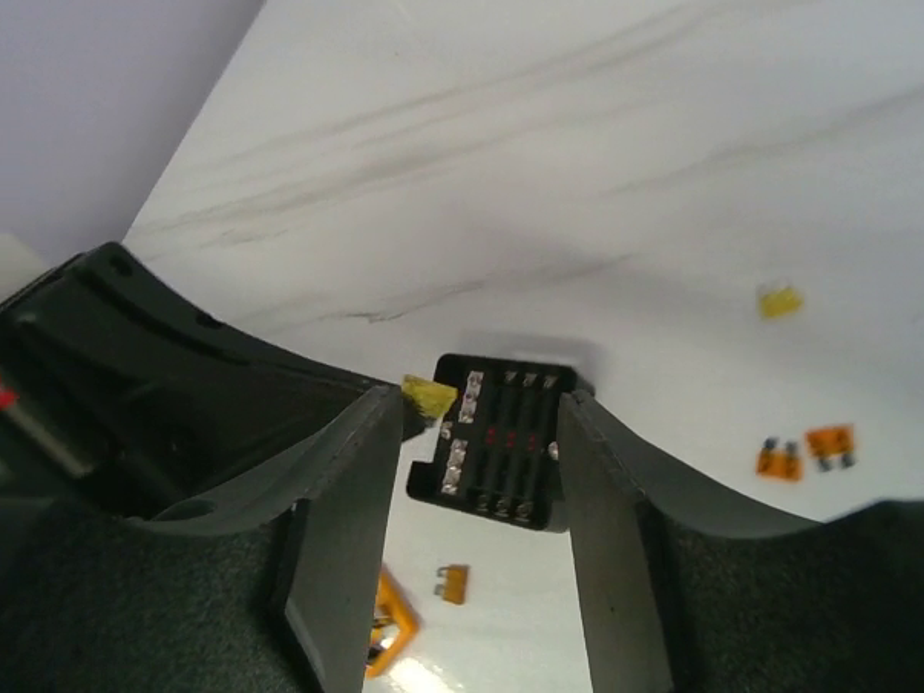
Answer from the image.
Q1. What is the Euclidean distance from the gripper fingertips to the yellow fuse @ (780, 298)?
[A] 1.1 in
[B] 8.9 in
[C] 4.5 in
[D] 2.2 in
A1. B

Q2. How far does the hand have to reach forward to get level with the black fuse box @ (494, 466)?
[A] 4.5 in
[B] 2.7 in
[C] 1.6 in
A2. B

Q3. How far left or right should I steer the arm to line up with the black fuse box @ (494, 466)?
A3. 0.3 in right

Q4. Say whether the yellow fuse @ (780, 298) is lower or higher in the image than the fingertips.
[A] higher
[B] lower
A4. A

